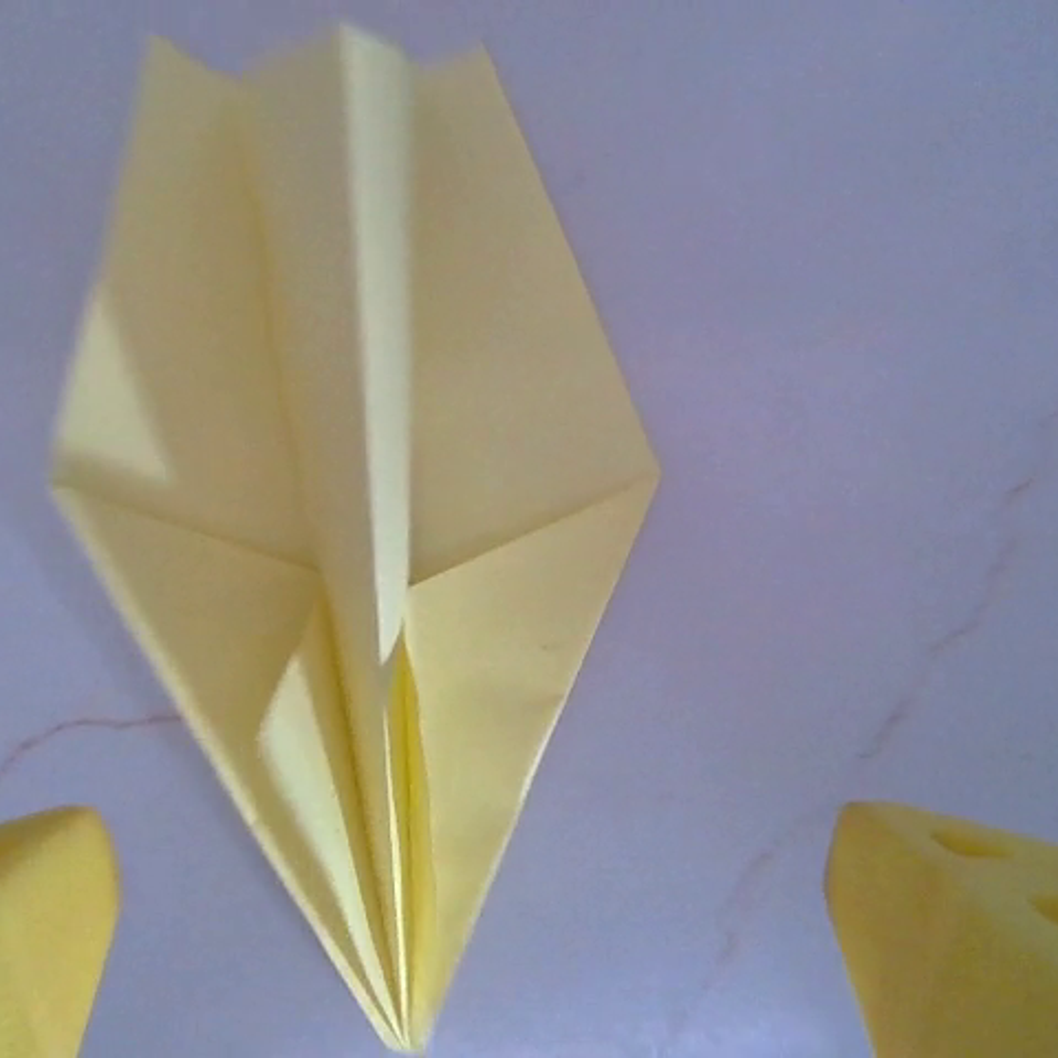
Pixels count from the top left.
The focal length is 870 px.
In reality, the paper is 4.4 inches wide.
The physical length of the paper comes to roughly 6.9 inches.
